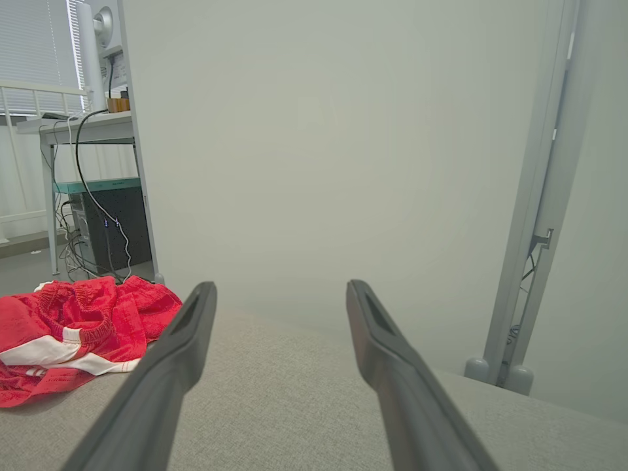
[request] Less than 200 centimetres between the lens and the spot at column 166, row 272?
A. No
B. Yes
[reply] B. Yes
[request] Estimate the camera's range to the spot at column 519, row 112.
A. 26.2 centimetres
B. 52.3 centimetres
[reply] B. 52.3 centimetres
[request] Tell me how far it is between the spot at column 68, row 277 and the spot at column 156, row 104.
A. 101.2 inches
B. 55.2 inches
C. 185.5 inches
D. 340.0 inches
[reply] B. 55.2 inches
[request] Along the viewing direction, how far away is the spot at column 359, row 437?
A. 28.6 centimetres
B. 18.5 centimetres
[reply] A. 28.6 centimetres
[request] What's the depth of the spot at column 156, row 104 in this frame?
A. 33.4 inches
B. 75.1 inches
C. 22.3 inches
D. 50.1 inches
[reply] A. 33.4 inches
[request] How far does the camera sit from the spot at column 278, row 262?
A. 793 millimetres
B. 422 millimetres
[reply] A. 793 millimetres
